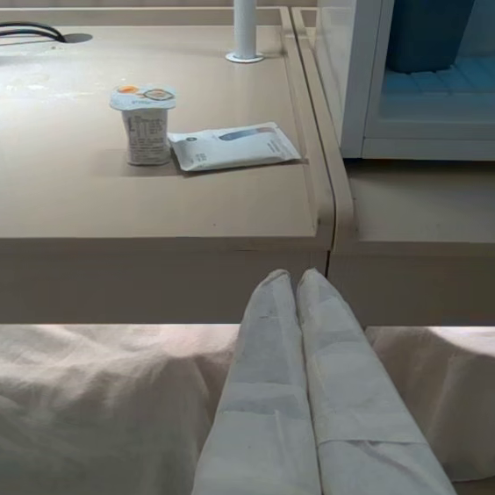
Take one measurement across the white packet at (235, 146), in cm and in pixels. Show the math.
True size ~ 12.0 cm
Opposite edges: (176, 153), (290, 140)
Apparent size = sqrt((290 - 176)**2 + (153 - 140)**2) = 115 px
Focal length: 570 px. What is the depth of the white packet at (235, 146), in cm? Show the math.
Distance from the camera = focal length * true size / apparent size = 570 * 12.0 / 115 = 59.5 cm
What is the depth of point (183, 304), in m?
0.523
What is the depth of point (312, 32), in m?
0.877
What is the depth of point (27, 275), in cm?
49.7
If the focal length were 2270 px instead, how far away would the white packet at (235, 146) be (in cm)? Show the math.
Distance from the camera = focal length * true size / apparent size = 2270 * 12.0 / 115 = 236.9 cm
